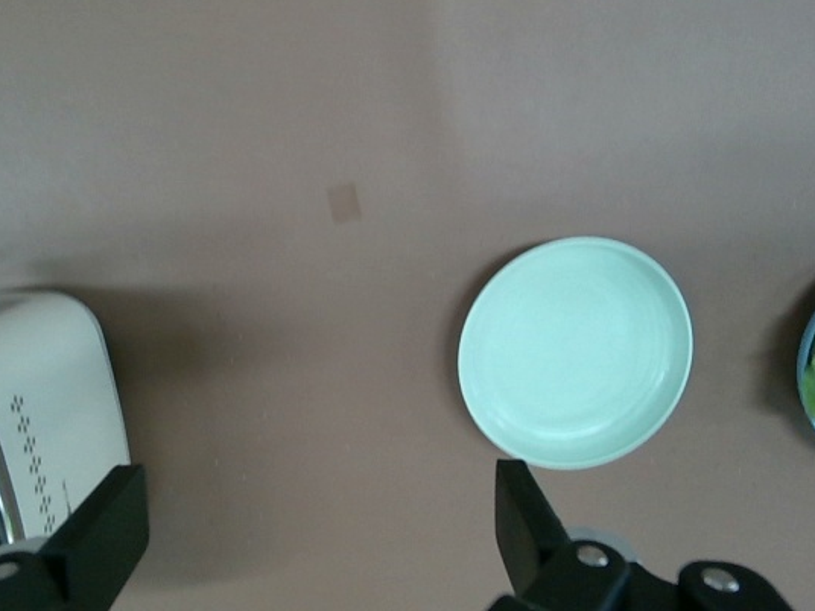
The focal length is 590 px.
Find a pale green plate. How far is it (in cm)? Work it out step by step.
Pixel: (575, 345)
Edges: (459, 353), (691, 353)
Size in pixels = 691 - 459 = 232 px
True size ≈ 19.7 cm
Distance from the camera = focal length * true size / size in pixels = 590 * 19.7 / 232 = 50.1 cm
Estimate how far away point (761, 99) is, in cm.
48.3
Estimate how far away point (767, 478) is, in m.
0.538
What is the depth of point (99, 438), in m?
0.437
